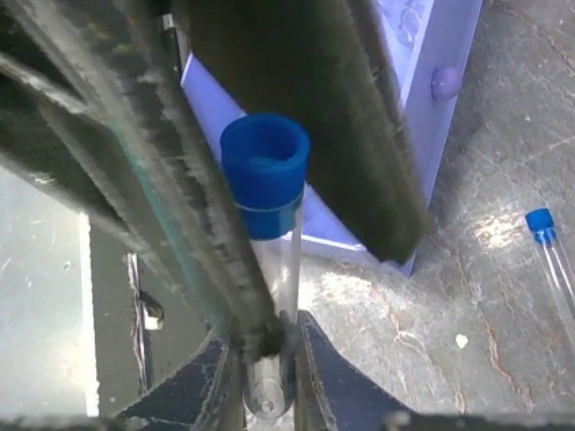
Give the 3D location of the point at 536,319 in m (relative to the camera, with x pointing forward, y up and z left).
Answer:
(0.283, -0.056, -0.134)

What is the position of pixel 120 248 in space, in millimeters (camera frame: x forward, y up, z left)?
(447, -29, 142)

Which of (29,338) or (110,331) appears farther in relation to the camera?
(29,338)

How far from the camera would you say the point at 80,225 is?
19.00 inches

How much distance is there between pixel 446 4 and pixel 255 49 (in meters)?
0.23

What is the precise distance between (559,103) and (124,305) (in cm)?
34.2

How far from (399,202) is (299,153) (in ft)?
0.08

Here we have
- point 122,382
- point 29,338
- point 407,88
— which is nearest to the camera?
point 407,88

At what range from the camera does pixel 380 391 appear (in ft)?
0.29

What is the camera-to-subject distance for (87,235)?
47.5 centimetres

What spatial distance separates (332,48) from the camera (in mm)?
88

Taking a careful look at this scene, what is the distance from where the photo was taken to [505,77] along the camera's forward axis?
33.3cm

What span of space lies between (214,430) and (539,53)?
33.0 cm

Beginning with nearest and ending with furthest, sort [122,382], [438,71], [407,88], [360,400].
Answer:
[360,400] → [407,88] → [438,71] → [122,382]

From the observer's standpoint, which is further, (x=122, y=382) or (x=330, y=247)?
(x=122, y=382)

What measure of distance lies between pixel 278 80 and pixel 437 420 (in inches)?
3.24

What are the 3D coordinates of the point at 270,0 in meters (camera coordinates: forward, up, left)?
(0.096, 0.038, 0.003)

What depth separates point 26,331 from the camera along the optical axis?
481 millimetres

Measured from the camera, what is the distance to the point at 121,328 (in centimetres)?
42.1

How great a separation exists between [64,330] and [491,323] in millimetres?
352

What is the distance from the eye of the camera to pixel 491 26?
0.35m

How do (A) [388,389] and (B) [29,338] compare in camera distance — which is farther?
(B) [29,338]

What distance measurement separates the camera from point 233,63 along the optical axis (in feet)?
0.38
